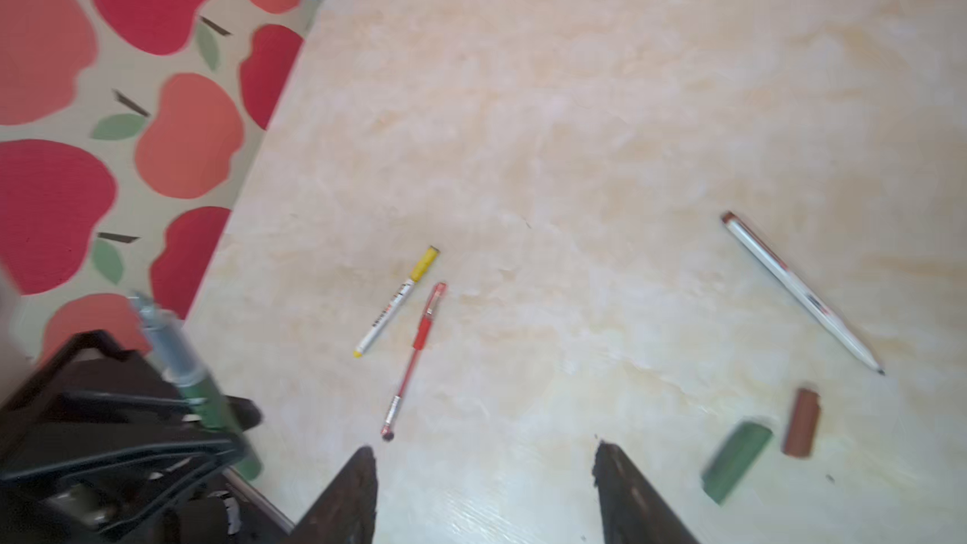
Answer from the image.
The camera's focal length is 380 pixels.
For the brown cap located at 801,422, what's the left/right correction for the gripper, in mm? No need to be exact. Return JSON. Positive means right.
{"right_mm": 207}
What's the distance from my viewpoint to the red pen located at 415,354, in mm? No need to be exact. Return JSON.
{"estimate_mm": 394}
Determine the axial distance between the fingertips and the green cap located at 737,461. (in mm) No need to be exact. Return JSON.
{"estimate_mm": 103}
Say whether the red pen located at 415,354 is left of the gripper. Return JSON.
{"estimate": true}
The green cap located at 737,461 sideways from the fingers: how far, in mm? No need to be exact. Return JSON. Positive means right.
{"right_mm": 170}
